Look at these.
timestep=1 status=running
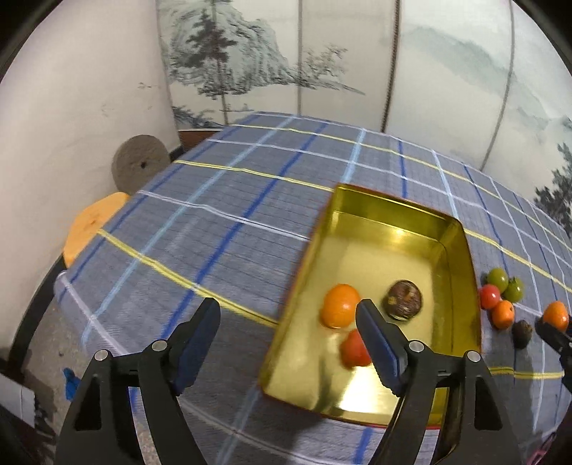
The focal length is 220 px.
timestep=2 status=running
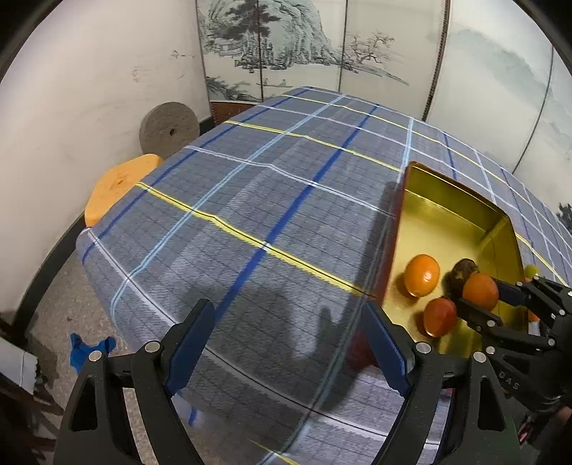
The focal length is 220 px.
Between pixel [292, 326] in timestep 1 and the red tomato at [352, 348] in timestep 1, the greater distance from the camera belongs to pixel [292, 326] in timestep 1.
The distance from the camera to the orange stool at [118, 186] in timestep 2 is 20.9 inches.
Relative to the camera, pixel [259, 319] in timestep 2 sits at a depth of 6.6 inches.
